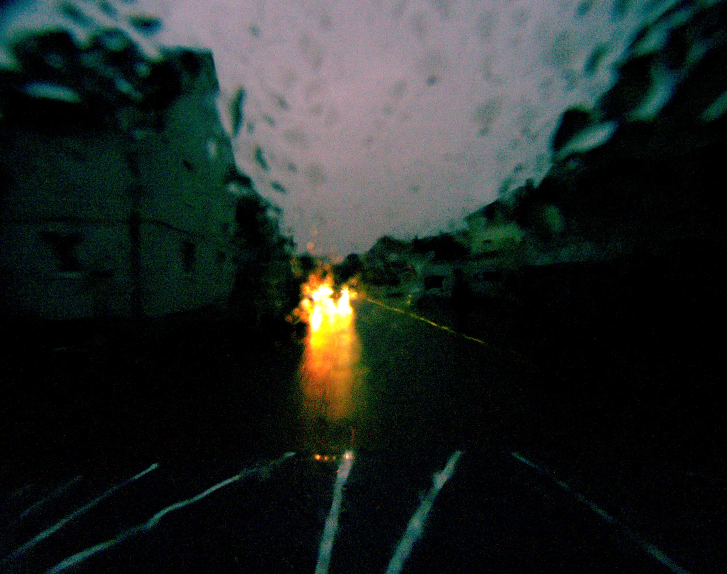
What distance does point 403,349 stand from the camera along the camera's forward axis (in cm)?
839

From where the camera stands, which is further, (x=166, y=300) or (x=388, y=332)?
(x=388, y=332)

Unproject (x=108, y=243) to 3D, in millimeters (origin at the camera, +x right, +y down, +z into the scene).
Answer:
(-7058, -1181, 8658)

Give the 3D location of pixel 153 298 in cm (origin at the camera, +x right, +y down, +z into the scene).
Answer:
(-590, 34, 884)

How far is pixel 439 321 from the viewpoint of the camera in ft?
45.0

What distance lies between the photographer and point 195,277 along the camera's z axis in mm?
11569

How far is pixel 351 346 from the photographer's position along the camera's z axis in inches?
352

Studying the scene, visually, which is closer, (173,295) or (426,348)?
(426,348)

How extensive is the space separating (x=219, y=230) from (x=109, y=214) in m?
5.64

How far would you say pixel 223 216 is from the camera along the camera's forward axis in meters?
14.8

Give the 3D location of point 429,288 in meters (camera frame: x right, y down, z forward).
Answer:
(4.09, 0.12, 20.35)

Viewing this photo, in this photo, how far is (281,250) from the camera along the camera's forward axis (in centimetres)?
3727

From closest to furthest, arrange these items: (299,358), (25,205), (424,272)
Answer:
1. (299,358)
2. (25,205)
3. (424,272)

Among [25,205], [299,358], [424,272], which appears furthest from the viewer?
[424,272]

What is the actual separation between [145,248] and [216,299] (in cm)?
525

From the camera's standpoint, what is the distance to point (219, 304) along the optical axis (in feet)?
46.4

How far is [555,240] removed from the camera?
1419 centimetres

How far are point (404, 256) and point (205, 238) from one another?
47.1 metres

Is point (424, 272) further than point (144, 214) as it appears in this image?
Yes

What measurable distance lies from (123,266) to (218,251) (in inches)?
211

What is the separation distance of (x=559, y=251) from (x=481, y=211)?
90.9 ft

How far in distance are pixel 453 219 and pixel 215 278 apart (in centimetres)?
6083

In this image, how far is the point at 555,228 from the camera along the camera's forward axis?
14147mm
